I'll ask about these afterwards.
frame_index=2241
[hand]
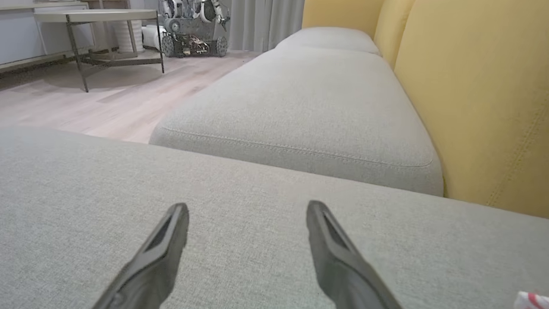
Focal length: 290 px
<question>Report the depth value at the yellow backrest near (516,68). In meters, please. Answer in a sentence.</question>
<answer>The distance between the camera and the yellow backrest near (516,68) comes out to 0.425 m.</answer>
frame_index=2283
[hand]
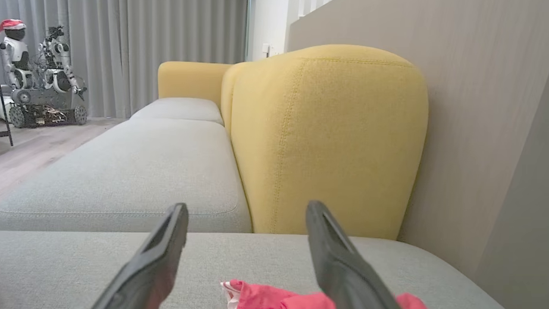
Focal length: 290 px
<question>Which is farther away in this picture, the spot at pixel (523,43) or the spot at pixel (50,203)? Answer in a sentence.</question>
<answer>Of the spot at pixel (523,43) and the spot at pixel (50,203), the more remote from the camera is the spot at pixel (50,203).</answer>
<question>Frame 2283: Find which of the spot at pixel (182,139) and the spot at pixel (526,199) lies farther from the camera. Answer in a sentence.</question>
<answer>Between the spot at pixel (182,139) and the spot at pixel (526,199), the more distant from the lens is the spot at pixel (182,139).</answer>
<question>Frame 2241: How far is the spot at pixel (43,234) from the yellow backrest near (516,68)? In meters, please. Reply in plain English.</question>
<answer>Straight-line distance, the spot at pixel (43,234) to the yellow backrest near (516,68): 0.578 m.</answer>
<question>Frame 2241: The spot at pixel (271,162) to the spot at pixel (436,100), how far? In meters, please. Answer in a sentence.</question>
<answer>The direct distance between the spot at pixel (271,162) and the spot at pixel (436,100) works out to 0.421 m.</answer>
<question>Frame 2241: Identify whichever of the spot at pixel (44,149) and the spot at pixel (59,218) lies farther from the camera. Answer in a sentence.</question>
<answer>Of the spot at pixel (44,149) and the spot at pixel (59,218), the camera is farther from the spot at pixel (44,149).</answer>
